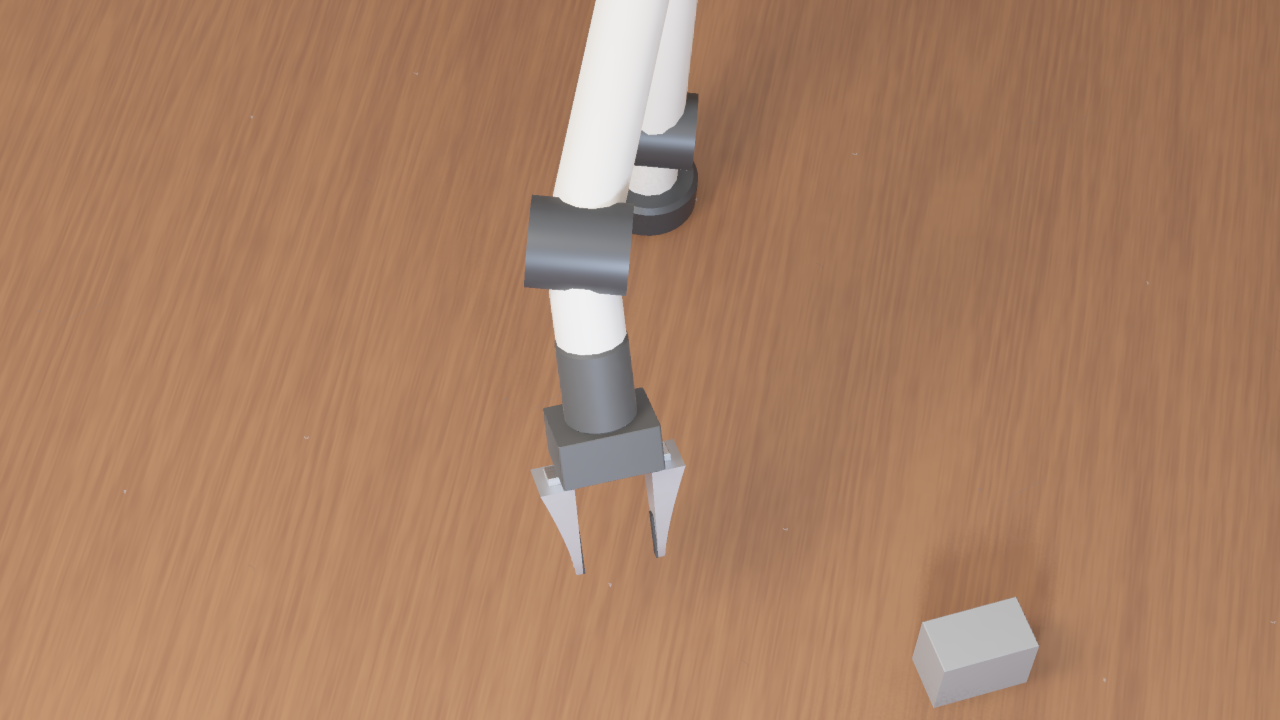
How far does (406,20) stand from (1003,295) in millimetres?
556

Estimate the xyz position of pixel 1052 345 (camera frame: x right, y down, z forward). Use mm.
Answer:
(327, -12, 2360)

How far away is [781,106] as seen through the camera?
248.3 cm

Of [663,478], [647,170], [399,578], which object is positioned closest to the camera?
[663,478]

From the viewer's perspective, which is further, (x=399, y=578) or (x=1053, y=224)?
(x=1053, y=224)

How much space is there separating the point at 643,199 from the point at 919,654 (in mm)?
447

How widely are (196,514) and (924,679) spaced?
554 mm

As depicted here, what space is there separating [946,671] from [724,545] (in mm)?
209

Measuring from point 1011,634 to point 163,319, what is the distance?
0.703 m

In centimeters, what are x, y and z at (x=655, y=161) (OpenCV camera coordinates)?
(1.2, -15.5, 232.9)

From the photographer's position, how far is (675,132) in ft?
7.592

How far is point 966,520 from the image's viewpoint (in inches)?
89.06

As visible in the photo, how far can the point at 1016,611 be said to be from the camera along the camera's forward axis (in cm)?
215.4

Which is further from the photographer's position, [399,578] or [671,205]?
[671,205]

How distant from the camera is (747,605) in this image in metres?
2.208

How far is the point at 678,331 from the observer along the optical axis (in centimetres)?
234.6

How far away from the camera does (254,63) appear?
97.40 inches

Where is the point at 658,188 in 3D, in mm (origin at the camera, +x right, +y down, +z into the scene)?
(15, -137, 2371)

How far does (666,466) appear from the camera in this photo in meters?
2.037

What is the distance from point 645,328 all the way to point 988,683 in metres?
0.403

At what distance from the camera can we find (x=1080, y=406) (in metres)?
2.328

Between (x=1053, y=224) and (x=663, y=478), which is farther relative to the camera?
(x=1053, y=224)

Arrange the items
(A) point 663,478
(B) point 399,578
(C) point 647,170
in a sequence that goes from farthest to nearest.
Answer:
(C) point 647,170 → (B) point 399,578 → (A) point 663,478
